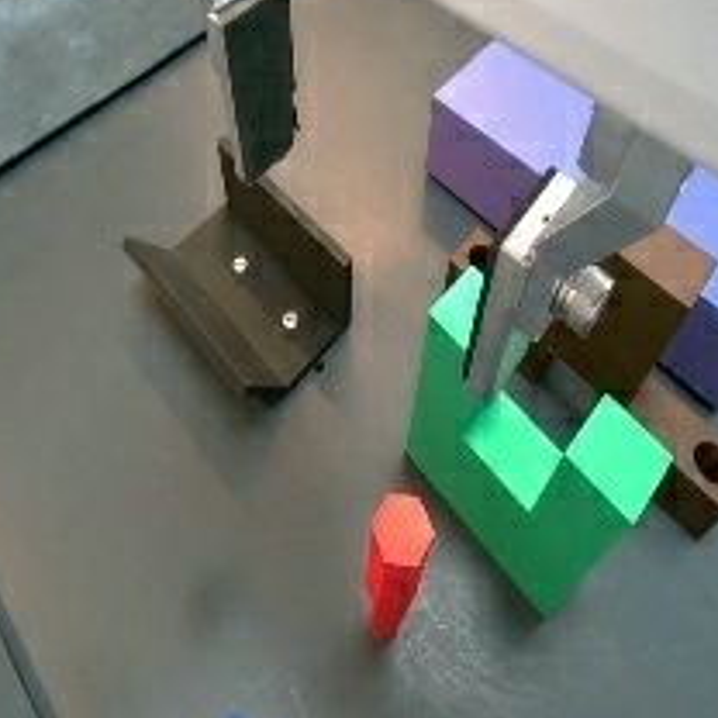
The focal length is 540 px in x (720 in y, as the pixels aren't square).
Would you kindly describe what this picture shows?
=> Metal gripper fingers are above a grey surface holding a dark angled bracket with two screws, a red hexagonal piece, a notched green block, and several brown, purple and blue blocks.
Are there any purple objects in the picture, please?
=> Yes, there is a purple block near the top right.
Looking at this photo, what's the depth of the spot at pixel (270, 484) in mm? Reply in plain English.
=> Somewhere near 305 mm.
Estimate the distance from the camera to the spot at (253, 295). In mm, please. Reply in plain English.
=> 355 mm or so.
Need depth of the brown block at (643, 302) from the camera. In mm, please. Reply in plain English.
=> It's roughly 255 mm from the lens.
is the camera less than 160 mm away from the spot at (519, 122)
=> no
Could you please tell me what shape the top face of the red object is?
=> The top face of the red object is a hexagon.
